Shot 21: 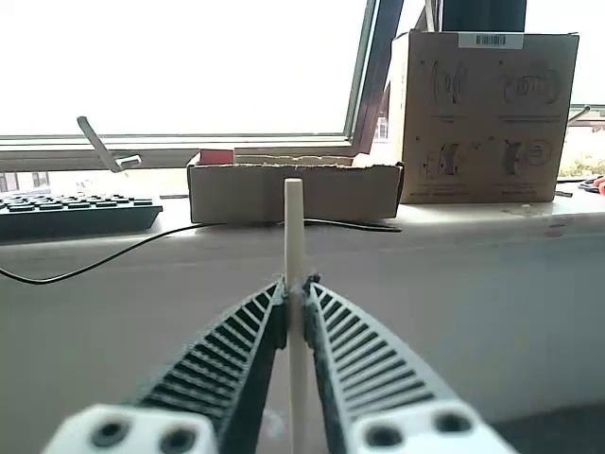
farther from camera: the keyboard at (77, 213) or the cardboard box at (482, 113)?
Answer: That's the cardboard box.
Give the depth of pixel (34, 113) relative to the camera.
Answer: The camera is 65cm from pixel (34, 113).
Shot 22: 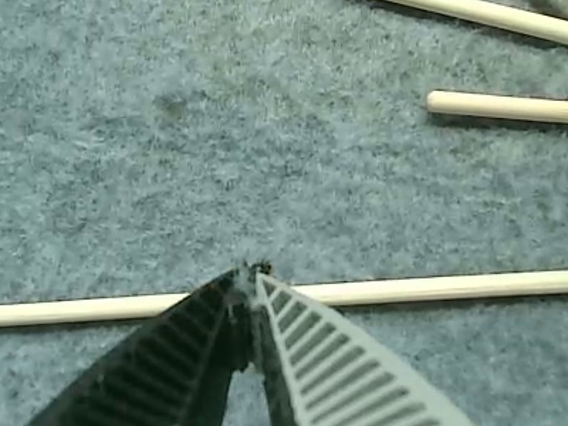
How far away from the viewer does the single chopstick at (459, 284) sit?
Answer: About 16cm.
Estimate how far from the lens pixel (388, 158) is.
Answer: 17cm or so.
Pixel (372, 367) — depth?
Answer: 10cm, roughly.
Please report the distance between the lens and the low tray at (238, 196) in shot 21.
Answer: Depth: 36cm.
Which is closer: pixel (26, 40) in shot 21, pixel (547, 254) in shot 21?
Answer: The nearer one is pixel (547, 254) in shot 21.
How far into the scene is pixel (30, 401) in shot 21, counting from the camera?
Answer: Depth: 37cm.
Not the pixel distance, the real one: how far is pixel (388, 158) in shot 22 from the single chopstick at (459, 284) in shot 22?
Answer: It's about 4cm.
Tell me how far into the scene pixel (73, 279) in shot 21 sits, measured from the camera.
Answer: Roughly 34cm.
